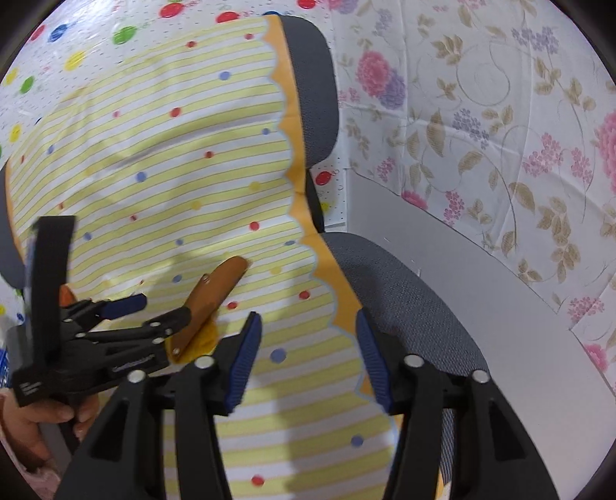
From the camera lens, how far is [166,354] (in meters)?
0.12

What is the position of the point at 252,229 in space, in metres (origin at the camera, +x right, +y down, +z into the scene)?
(-0.084, -0.048, 0.357)

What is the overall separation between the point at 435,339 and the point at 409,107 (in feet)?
1.33

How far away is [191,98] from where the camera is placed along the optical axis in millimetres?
223

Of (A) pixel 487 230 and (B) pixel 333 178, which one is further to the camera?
(B) pixel 333 178

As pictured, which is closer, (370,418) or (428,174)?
(370,418)

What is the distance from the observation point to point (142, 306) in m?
0.21

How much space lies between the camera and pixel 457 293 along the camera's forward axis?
1.413 ft

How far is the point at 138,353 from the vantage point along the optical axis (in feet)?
0.35

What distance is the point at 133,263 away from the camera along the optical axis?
30.8 cm

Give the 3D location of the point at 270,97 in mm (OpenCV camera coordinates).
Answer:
(-47, -205, 246)

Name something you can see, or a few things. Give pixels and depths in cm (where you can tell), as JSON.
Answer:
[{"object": "grey chair seat", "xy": [416, 308], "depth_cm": 20.8}, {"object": "brush", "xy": [216, 296], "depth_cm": 25.4}, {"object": "floral cloth", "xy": [501, 135]}]

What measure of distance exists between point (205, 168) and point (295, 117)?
134 millimetres

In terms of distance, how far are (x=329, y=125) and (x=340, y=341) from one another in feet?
0.88

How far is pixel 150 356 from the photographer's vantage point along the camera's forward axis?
117 mm

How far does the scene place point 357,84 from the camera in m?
0.43

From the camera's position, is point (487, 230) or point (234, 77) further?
point (487, 230)

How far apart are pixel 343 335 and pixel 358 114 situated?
512mm
